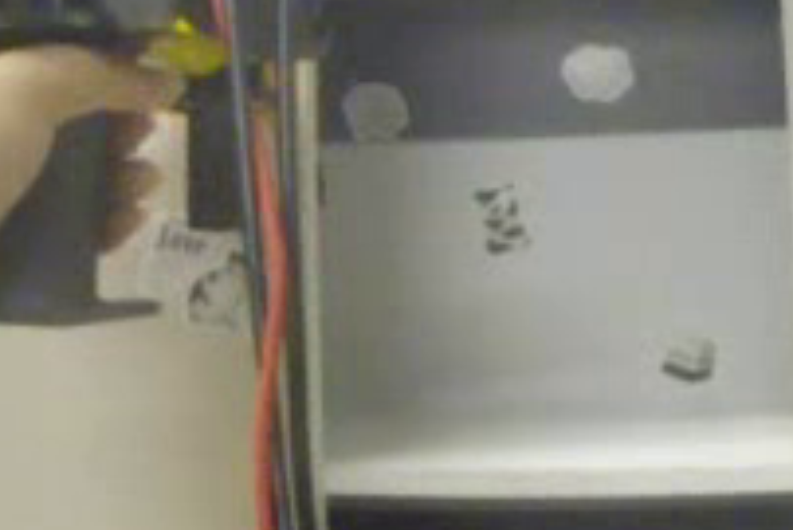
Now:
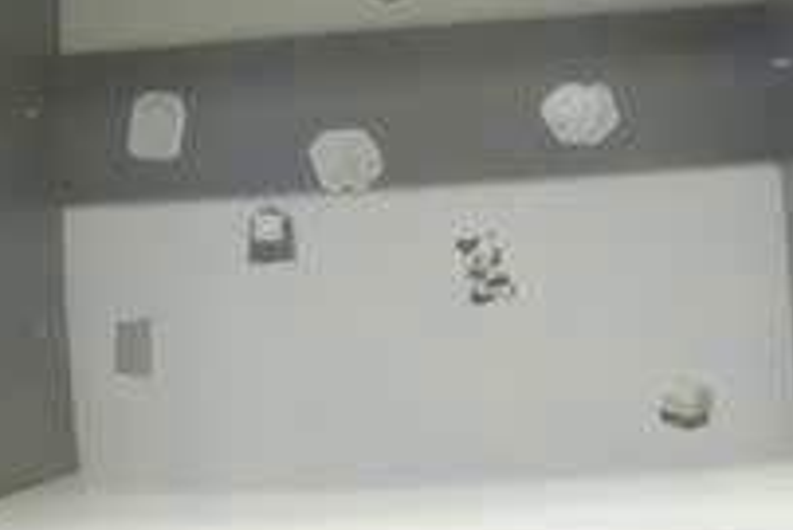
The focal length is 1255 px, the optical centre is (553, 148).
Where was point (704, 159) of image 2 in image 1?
[717, 121]
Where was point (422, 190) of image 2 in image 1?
[445, 143]
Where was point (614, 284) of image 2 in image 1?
[625, 239]
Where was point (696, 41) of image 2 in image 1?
[714, 7]
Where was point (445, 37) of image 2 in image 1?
out of view
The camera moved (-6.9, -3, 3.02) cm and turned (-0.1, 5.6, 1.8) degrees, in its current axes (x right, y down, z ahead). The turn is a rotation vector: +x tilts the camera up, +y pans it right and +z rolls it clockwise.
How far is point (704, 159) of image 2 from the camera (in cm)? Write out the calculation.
In image 1: (717, 121)
Lens distortion: small
With the camera's turn undone = (717, 121) rotated by (0.1, -5.6, -1.8) degrees = (592, 116)
Parallax in x = 592 - 704 = -112 px
Pixels from centre = 592 - 553 = 39 px
Depth = (focal length · move right - pixels from centre · move ahead) / parallax = (1255 · (-6.9) - 39 · 3.02) / (-112) = (-8659.5 - 117.78) / (-112) = -8777.28 / (-112) = 78.4 cm
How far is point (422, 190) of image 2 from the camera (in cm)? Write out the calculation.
In image 1: (445, 143)
Lens distortion: small
With the camera's turn undone = (445, 143) rotated by (0.1, -5.6, -1.8) degrees = (320, 146)
Parallax in x = 320 - 422 = -102 px
Pixels from centre = 320 - 553 = -233 px
Depth = (focal length · move right - pixels from centre · move ahead) / parallax = (1255 · (-6.9) - (-233) · 3.02) / (-102) = (-8659.5 - (-703.66)) / (-102) = -7955.84 / (-102) = 78.0 cm
